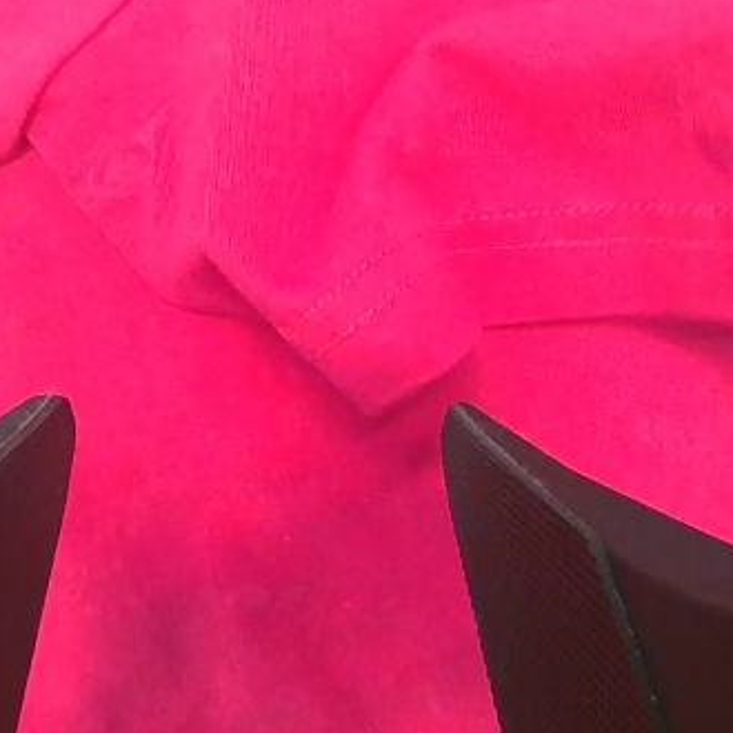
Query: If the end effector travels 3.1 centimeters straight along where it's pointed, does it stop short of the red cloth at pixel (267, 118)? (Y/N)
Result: Y
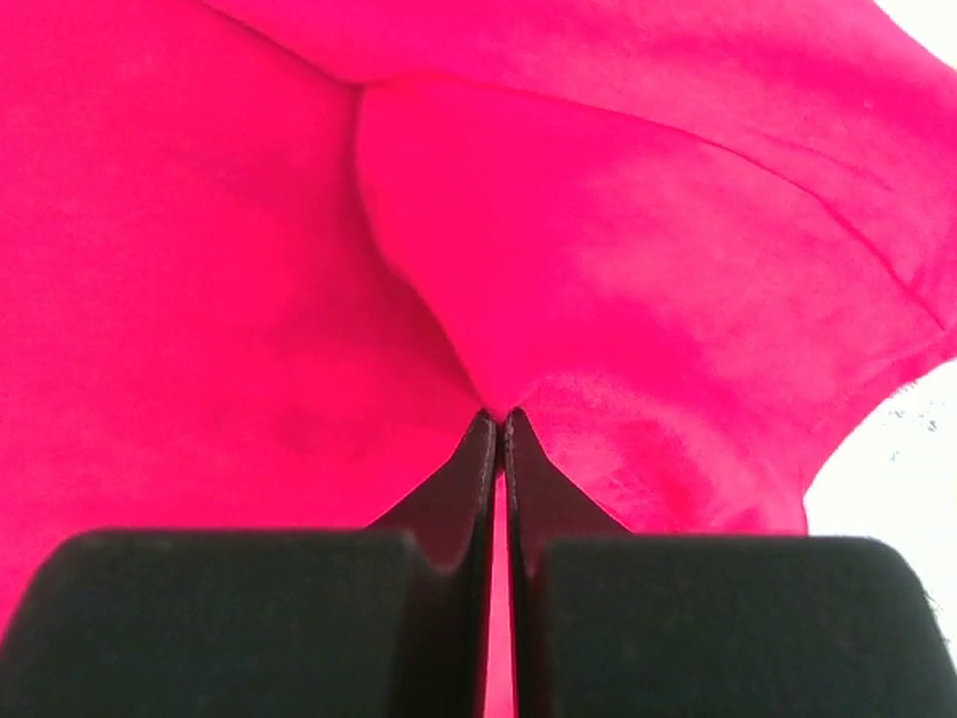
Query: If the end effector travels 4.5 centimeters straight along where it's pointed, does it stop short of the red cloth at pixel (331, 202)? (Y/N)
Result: Y
